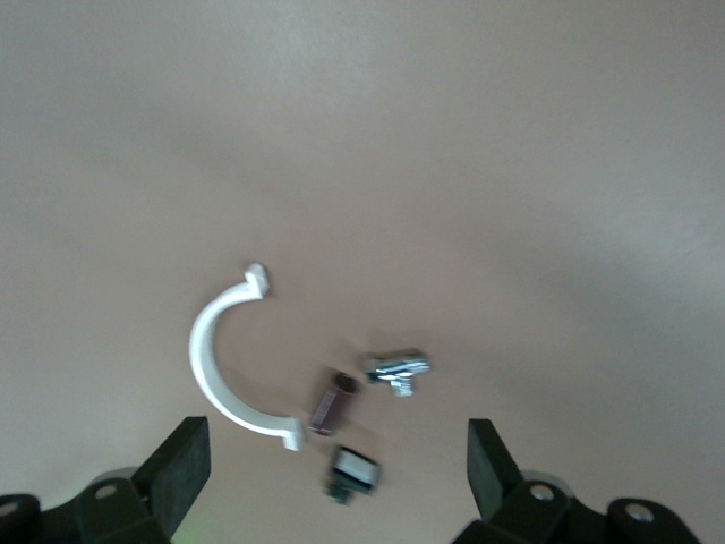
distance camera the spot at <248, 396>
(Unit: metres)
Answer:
0.482 metres from the camera.
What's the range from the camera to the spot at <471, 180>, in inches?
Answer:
It's about 14.9 inches away.
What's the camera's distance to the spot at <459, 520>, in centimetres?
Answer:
About 48.9 centimetres from the camera.
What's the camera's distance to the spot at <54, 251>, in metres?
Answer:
Roughly 0.465 metres.
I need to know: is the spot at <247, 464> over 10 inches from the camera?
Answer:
yes
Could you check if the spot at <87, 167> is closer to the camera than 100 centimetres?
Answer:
yes
